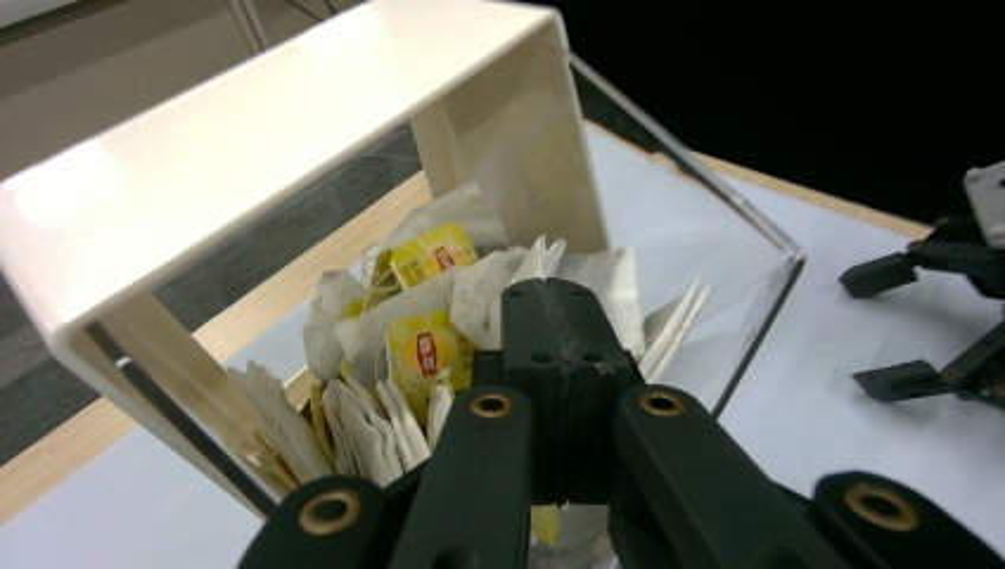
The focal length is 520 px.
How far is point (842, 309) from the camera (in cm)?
35.8
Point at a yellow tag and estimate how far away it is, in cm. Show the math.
Pixel: (442, 250)
Opposite edges: (421, 235), (439, 271)
Apparent size = √((439 - 421)² + (271 - 235)²) = 40 px
Real size ≈ 1.5 cm
Distance = focal length × real size / apparent size = 520 × 1.5 / 40 = 19.5 cm
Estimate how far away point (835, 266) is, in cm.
38.4
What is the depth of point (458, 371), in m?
0.16
